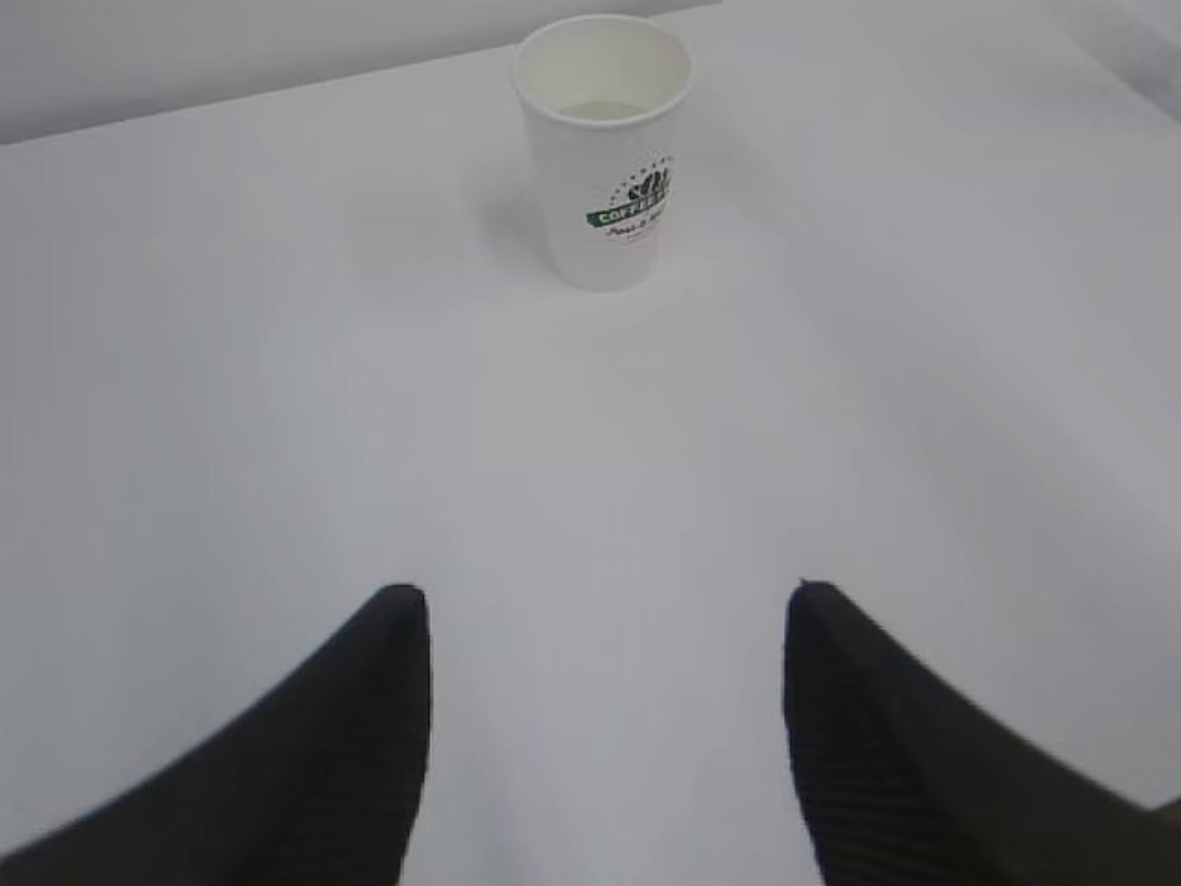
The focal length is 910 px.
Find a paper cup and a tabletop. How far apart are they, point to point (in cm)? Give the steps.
Paper cup: pixel (604, 146), depth ≈ 40.3 cm
Tabletop: pixel (224, 368), depth ≈ 45.5 cm
Gap across the image ≈ 21.2 cm
Depth gap = 45.5 − 40.3 = 5.2 cm
Total distance = √(gap across the image² + depth gap²) = √(21.2² + 5.2²) = 21.8 cm
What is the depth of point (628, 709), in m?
0.345
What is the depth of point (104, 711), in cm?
34.9
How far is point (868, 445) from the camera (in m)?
0.419
